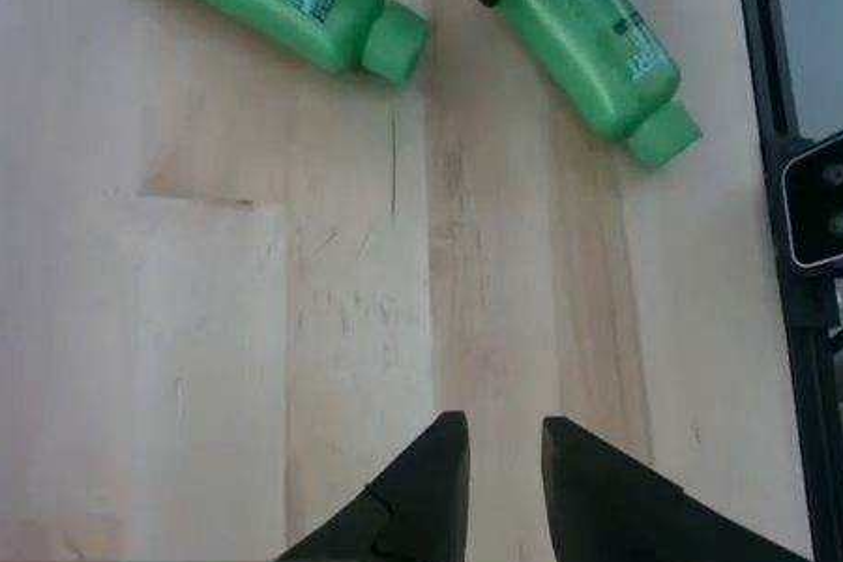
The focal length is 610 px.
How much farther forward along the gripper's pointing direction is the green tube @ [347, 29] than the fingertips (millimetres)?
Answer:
111
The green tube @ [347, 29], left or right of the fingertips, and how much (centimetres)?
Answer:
4.3 left
